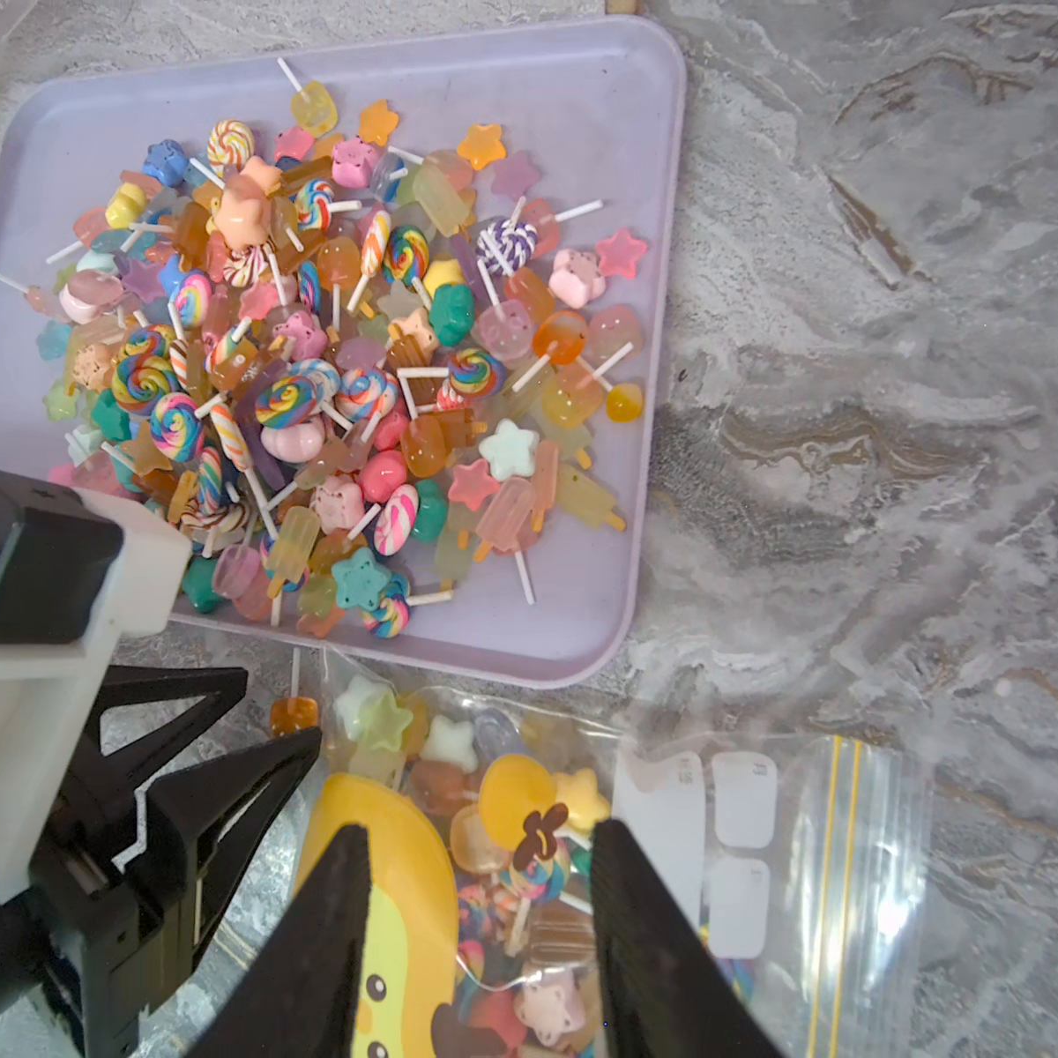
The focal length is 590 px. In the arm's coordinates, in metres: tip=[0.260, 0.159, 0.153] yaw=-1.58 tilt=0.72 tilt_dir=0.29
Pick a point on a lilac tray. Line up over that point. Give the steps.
Lilac tray: at (580, 85)
Spot straight below the gripper: (564, 745)
Error right in the picture ≈ 0.015 m
Error up in the picture ≈ 0.266 m
Picture right, in the arm's axes = (cos(yaw), sin(yaw)) = (cos(-1.58), sin(-1.58)) = (-0.009, -1.000)
Picture up, in the arm's axes = (-sin(yaw), cos(yaw)) = (1.000, -0.009)
Move = error right × picture right + error up × picture up = 0.015 × (-0.009, -1.000) + 0.266 × (1.000, -0.009) = (0.266, -0.017) m
Target = tip + move = (0.260, 0.159) + (0.266, -0.017) = (0.526, 0.142) m
Distance to move = √(0.266² + (-0.017)²) = 0.267 m
Lined up before the move (within 0.02 m)? 0.267 ≥ 0.02, so no
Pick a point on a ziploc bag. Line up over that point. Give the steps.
Ziploc bag: at (780, 828)
Spot straight below the gripper: (564, 745)
Error right in the picture ≈ 0.073 m
Error up in the picture ≈ -0.023 m
Picture right, in the arm's axes = (cos(yaw), sin(yaw)) = (cos(-1.58), sin(-1.58)) = (-0.009, -1.000)
Picture up, in the arm's axes = (-sin(yaw), cos(yaw)) = (1.000, -0.009)
Move = error right × picture right + error up × picture up = 0.073 × (-0.009, -1.000) + (-0.023) × (1.000, -0.009) = (-0.024, -0.073) m
Target = tip + move = (0.260, 0.159) + (-0.024, -0.073) = (0.236, 0.086) m
Distance to move = √((-0.024)² + (-0.073)²) = 0.077 m
Lined up before the move (within 0.02 m)? 0.077 ≥ 0.02, so no
